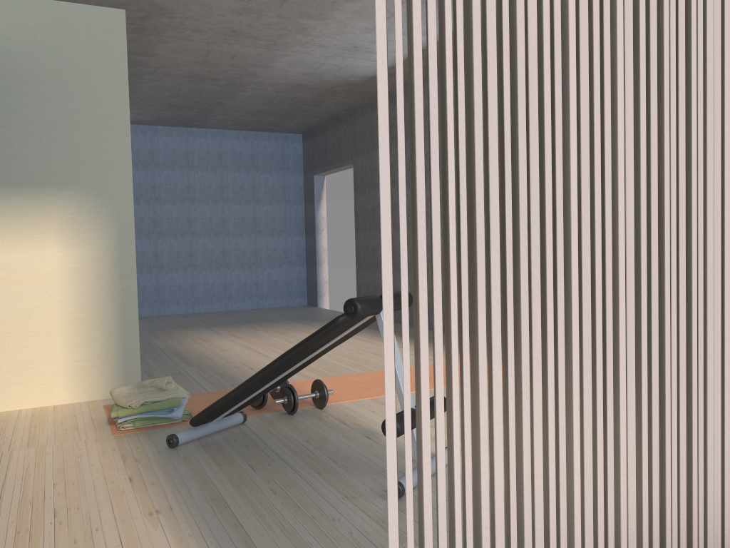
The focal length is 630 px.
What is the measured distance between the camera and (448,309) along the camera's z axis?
106 cm

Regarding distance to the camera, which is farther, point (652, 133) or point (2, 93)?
point (2, 93)

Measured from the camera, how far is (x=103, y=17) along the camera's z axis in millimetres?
4032

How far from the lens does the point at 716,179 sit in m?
1.32

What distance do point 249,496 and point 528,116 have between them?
189 cm

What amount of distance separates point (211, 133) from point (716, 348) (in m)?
9.07

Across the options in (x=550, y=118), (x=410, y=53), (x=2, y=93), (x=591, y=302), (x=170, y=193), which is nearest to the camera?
(x=410, y=53)

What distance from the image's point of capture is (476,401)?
1091 millimetres

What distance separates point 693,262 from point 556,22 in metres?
0.57

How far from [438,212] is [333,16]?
444 cm

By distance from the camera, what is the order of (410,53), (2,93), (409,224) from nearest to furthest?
(410,53) → (2,93) → (409,224)

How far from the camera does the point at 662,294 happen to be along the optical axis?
4.16ft

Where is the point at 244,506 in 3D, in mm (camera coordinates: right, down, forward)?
(-445, 860, 2343)

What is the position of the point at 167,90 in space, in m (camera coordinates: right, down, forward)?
(-2.25, -2.09, 7.21)

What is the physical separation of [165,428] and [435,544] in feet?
6.22

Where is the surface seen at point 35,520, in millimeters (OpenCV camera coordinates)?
(-1181, 883, 2265)

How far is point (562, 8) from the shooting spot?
1155 mm

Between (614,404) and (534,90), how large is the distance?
2.04ft

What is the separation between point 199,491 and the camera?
8.18ft

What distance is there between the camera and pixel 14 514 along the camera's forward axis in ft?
7.63

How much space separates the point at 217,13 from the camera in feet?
16.0

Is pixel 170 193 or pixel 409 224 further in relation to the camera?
pixel 170 193

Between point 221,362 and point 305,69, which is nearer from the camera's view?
point 221,362
